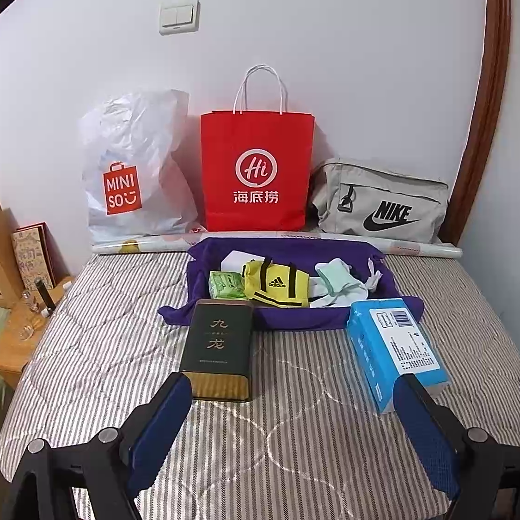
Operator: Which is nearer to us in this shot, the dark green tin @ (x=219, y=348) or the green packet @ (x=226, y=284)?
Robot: The dark green tin
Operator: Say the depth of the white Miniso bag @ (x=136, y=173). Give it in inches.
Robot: Approximately 17.5 in
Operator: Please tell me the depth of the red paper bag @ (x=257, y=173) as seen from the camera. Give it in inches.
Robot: Approximately 21.5 in
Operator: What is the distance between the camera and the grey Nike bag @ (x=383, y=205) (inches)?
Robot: Approximately 23.3 in
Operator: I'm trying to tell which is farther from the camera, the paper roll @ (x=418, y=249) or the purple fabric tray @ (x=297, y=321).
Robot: The paper roll
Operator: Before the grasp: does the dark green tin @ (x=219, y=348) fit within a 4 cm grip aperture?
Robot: No
